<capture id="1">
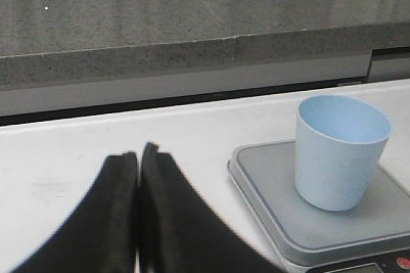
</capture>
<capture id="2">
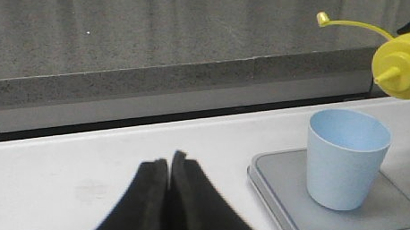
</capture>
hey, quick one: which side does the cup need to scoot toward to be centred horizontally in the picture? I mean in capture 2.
Left
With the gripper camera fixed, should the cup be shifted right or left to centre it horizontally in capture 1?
Left
